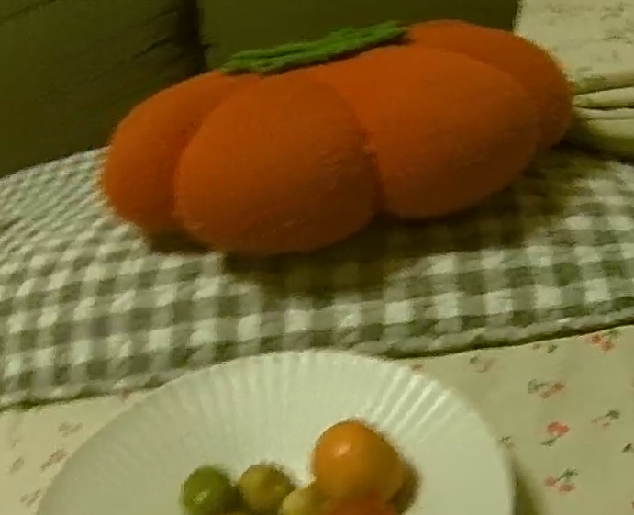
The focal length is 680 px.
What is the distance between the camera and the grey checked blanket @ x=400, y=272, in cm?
43 centimetres.

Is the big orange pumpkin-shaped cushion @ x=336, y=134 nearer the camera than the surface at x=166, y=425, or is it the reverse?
The surface at x=166, y=425.

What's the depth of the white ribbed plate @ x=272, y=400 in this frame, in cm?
35 centimetres.

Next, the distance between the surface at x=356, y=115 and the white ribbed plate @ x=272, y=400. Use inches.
7 inches.

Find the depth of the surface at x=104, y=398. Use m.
0.44 metres.

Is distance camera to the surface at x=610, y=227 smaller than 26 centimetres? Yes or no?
No.

